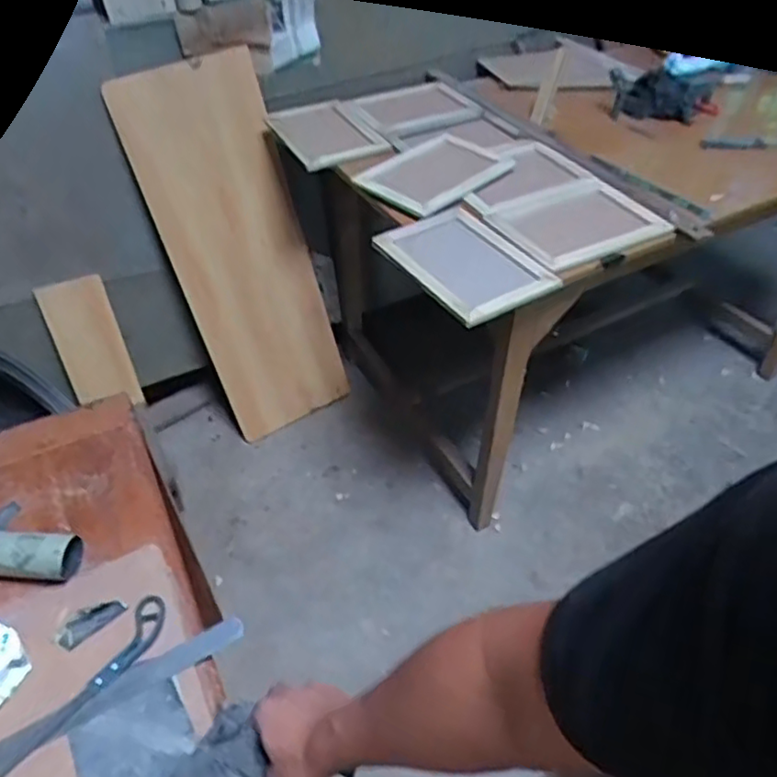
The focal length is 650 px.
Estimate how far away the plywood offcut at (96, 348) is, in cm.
172.0
